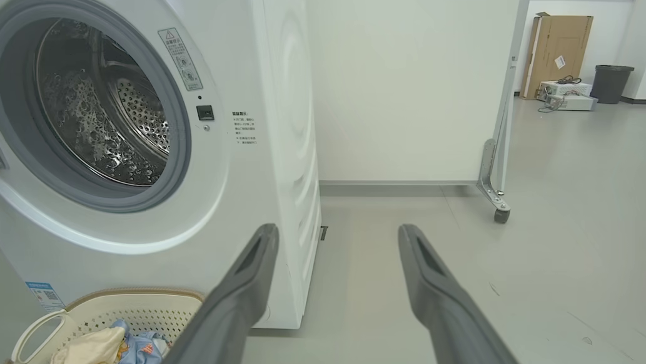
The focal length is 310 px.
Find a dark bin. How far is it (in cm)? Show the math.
Position in the image: (610, 83)
Edge pixels: (593, 80), (625, 87)
Span in pixels = sqrt((625 - 593)^2 + (87 - 80)^2) = 33 px
Real span: about 23.1 cm
Distance = focal length * real span / span in pixels = 310 * 23.1 / 33 = 217.0 cm
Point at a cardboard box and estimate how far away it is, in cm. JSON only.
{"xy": [556, 52], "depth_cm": 238.7}
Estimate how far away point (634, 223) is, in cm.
93.1
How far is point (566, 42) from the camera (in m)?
2.342
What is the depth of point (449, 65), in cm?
89.6
